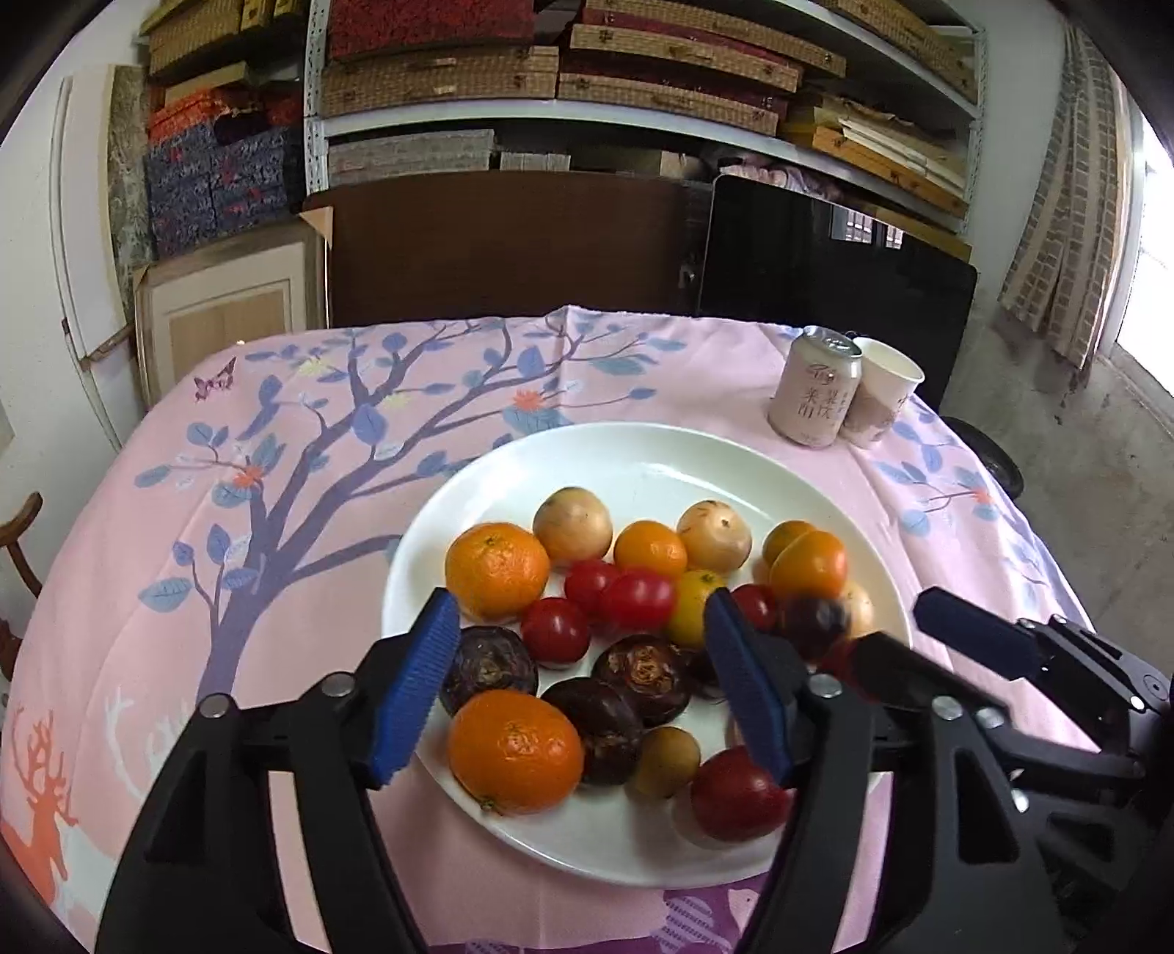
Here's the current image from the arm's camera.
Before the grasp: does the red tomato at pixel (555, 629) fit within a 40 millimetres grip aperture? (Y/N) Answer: Y
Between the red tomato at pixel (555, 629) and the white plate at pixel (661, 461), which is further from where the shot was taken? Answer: the white plate
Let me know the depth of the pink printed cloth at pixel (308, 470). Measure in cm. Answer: 27 centimetres
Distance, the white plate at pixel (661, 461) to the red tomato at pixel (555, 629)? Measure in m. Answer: 0.14 metres
